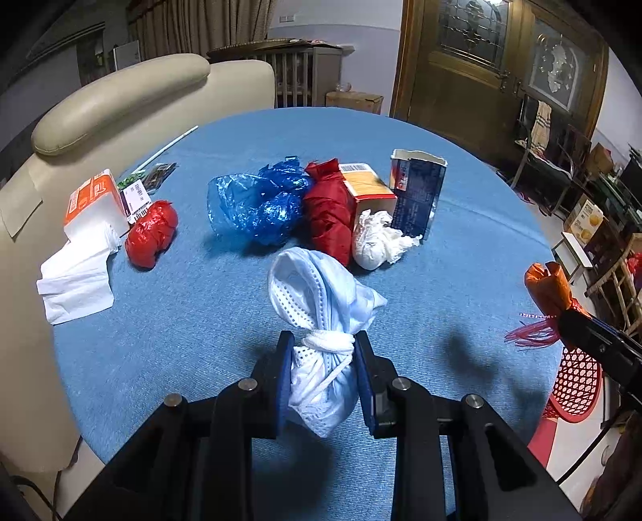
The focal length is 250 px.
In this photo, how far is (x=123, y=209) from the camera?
0.268m

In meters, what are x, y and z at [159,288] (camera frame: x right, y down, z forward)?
(-0.166, 0.015, 0.215)

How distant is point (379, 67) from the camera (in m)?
1.719

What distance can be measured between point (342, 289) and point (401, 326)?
0.121 m

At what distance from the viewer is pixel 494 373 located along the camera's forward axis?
169 millimetres

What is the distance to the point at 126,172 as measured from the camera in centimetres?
39.4

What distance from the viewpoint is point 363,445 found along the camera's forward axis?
0.140 meters

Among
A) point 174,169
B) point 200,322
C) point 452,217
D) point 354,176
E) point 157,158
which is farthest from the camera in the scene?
point 157,158

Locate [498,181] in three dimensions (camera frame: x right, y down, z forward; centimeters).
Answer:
(38.8, -20.3, 40.5)

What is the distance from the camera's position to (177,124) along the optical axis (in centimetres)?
49.3

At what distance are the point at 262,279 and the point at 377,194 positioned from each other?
0.141 m

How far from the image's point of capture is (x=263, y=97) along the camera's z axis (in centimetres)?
73.8

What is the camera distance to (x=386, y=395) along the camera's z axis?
72 mm

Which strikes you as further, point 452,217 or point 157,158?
point 157,158

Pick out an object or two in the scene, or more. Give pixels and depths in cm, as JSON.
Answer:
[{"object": "blue bench", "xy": [461, 249], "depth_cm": 26.3}, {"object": "knotted face mask", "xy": [325, 320], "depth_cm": 10.4}]

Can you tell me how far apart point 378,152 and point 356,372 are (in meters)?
0.424

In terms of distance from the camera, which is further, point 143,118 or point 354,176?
point 143,118

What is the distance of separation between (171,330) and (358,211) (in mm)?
211
